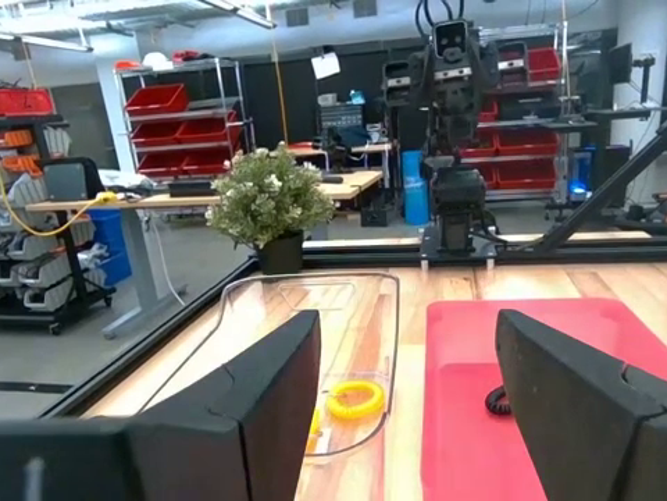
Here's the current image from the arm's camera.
[request] Work out how far the surface at [109, 194] is from the camera's viewpoint.
[reply] 2.51 m
[request] Estimate the extra distance from the camera to the surface at [284, 68] compared with the surface at [97, 370].
[reply] 4.22 m
[request] Note to self: check how much farther the surface at [61, 99] is from the camera than the surface at [39, 297].
[reply] 1.90 m
[request] How far from the camera would you say the surface at [88, 67] is?
[reply] 5.03 m
[request] how far between the surface at [61, 99] and the surface at [88, 67]
[reply] 0.45 m
[request] How far away from the viewer does the surface at [182, 144] sit?
[reply] 4.80 m
